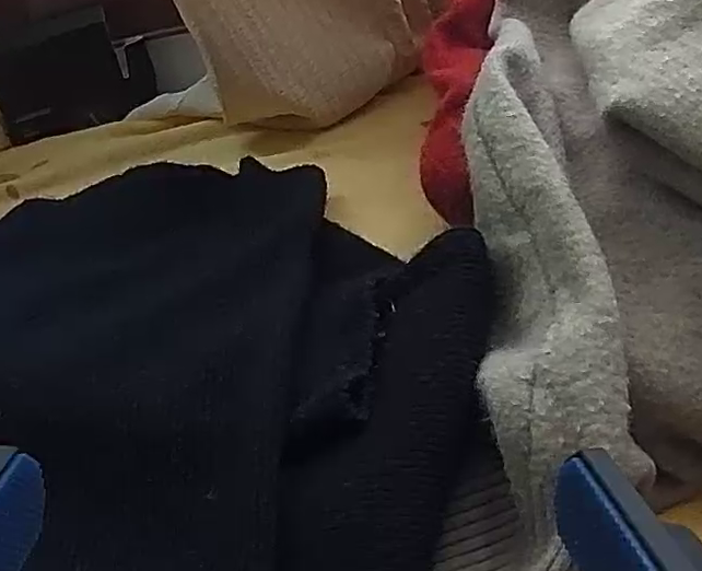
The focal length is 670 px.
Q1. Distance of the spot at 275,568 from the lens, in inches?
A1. That's 5 inches.

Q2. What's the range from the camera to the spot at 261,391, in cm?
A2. It's roughly 17 centimetres from the lens.

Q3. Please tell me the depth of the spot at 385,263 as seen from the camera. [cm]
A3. About 25 centimetres.

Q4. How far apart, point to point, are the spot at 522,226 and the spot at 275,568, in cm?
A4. approx 11 centimetres

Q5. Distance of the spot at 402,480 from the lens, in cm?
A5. Maybe 15 centimetres.

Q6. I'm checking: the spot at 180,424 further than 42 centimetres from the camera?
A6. no

